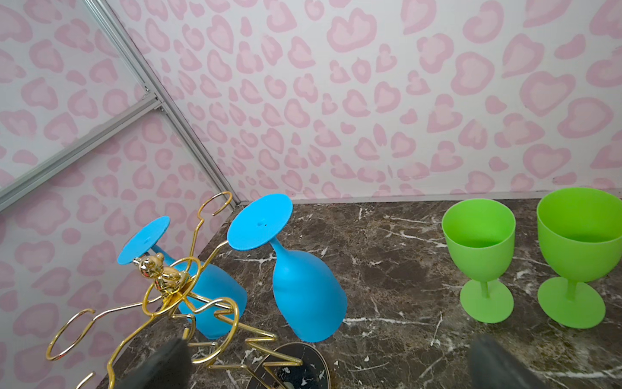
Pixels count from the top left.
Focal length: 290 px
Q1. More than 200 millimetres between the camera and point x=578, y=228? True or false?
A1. True

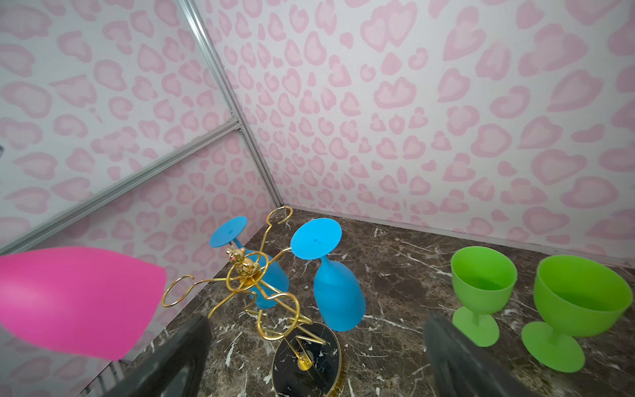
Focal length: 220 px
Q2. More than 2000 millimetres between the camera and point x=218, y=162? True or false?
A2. False

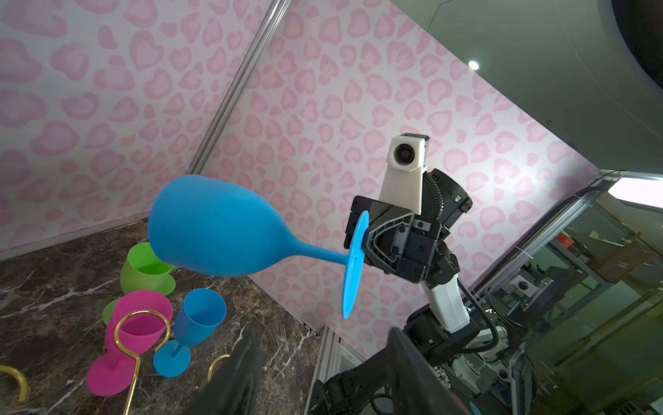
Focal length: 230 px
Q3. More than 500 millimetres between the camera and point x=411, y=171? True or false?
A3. False

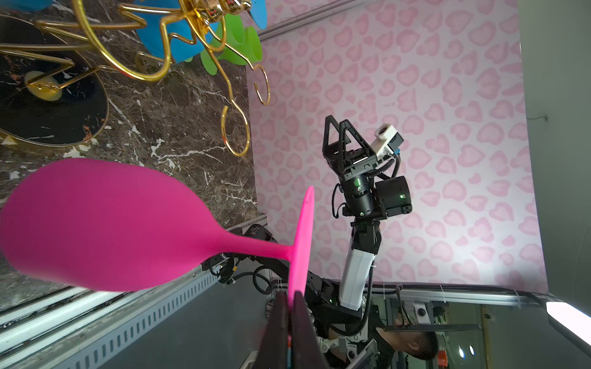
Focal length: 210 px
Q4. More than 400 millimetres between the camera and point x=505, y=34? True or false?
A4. True

